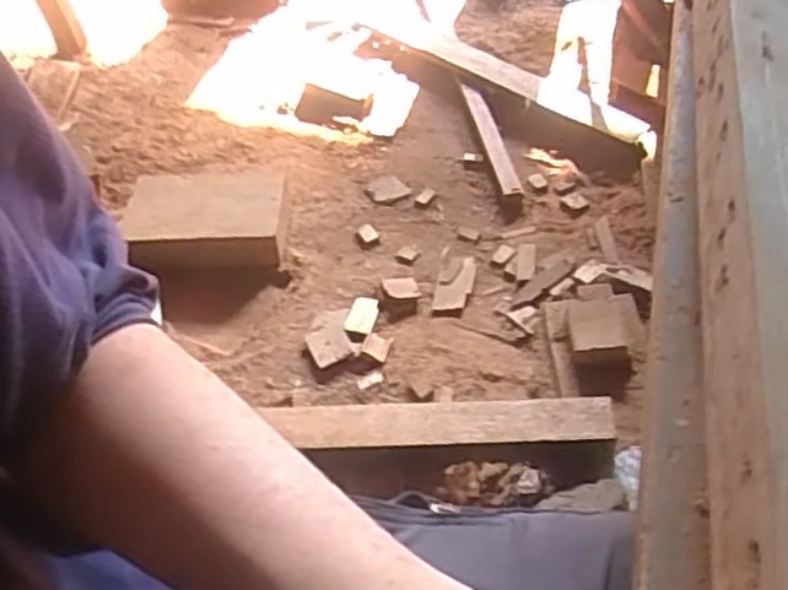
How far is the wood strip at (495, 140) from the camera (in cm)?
106.9
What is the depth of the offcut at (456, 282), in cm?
90.2
